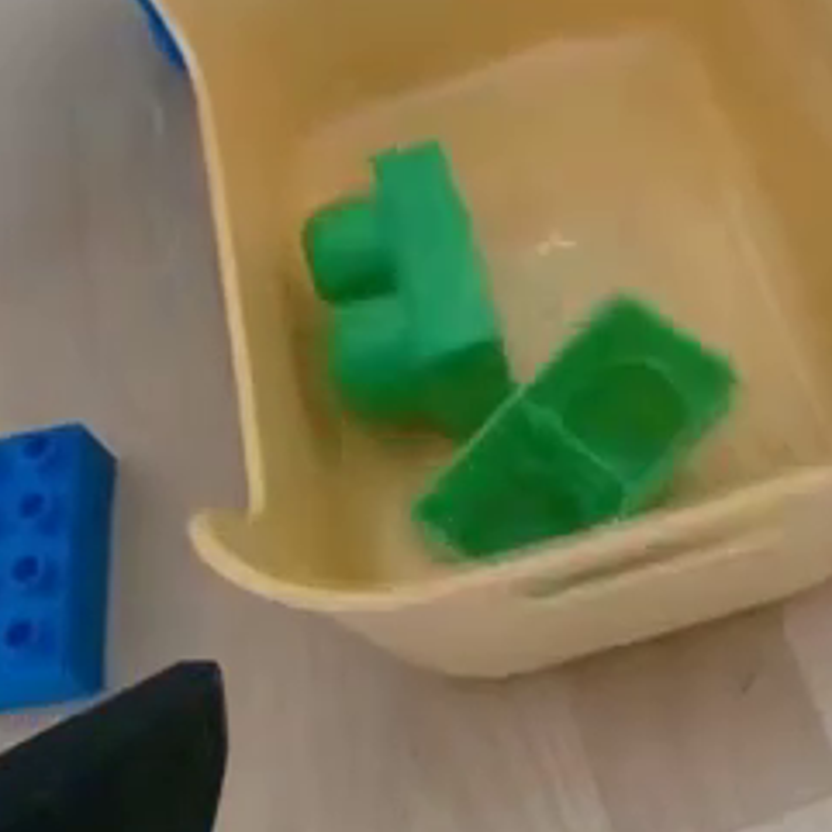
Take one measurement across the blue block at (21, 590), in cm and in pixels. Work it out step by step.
True size ≈ 6.3 cm
Opposite edges: (15, 704), (31, 432)
Size in the image = √((31 - 15)² + (704 - 432)²) = 272 px
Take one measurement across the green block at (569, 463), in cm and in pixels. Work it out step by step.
True size ≈ 6.4 cm
Opposite edges: (475, 558), (692, 341)
Size in the image = √((692 - 475)² + (558 - 341)²) = 307 px
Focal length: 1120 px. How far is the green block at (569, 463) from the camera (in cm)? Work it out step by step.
Depth = focal length × true size / size in the image = 1120 × 6.4 / 307 = 23.3 cm
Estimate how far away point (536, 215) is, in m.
0.283
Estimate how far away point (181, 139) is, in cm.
32.2
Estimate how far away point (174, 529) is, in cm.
26.2
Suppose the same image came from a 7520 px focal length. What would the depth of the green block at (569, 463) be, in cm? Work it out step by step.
Depth = focal length × true size / size in the image = 7520 × 6.4 / 307 = 156.8 cm
